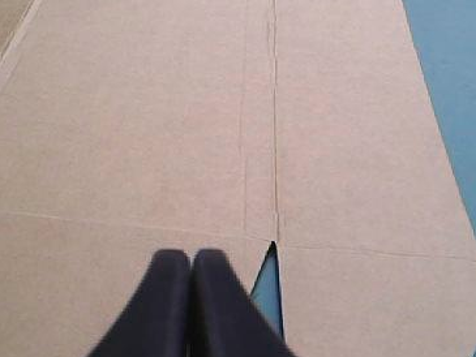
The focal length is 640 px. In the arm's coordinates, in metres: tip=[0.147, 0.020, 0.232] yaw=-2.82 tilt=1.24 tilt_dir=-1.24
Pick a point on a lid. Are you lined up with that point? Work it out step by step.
Lid: pixel (159, 104)
Going straight down, the gripper lands: below the picture
Gap right in the picture ≈ -0.019 m
Gap up in the picture ≈ 0.254 m
Picture right, in the arm's axes = (cos(yaw), sin(yaw)) = (cos(-2.82), sin(-2.82)) = (-0.949, -0.316)
Picture up, in the arm's axes = (-sin(yaw), cos(yaw)) = (0.316, -0.949)
Move = gap right × picture right + gap up × picture up = -0.019 × (-0.949, -0.316) + 0.254 × (0.316, -0.949) = (0.098, -0.235) m
New position = tip + move = (0.147, 0.020) + (0.098, -0.235) = (0.245, -0.215) m
Length of the move = √(0.098² + (-0.235)²) = 0.255 m
Lined up (within 0.02 m)? 0.255 ≥ 0.02, so no
